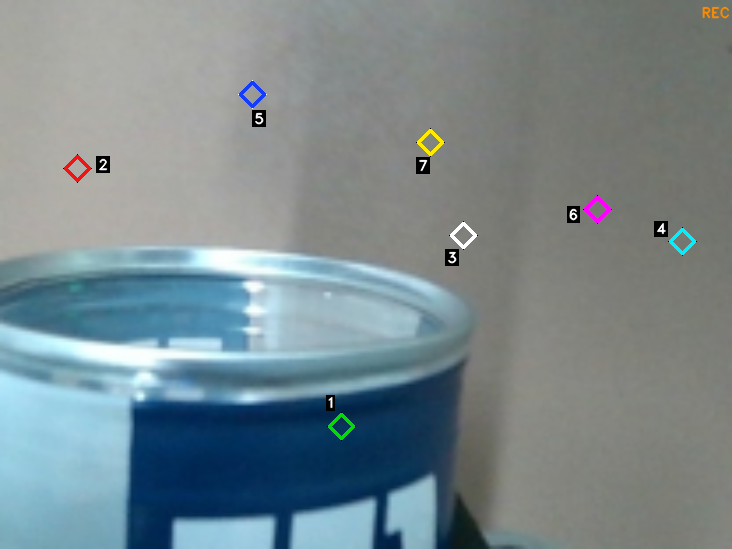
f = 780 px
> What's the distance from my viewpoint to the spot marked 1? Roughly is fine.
106 millimeters.
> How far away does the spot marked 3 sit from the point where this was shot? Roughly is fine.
276 millimeters.
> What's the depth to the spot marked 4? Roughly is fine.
273 millimeters.
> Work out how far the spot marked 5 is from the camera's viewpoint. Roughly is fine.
279 millimeters.
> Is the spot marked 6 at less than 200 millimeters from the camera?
No.
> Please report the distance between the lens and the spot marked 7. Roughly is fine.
276 millimeters.
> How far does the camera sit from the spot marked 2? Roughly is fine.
282 millimeters.
